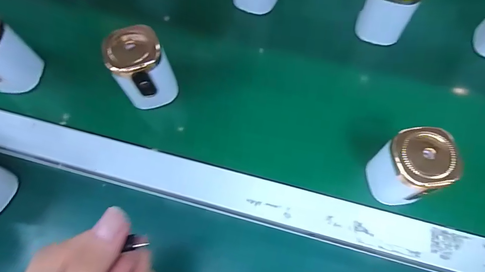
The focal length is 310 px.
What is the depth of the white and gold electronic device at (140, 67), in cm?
32.8
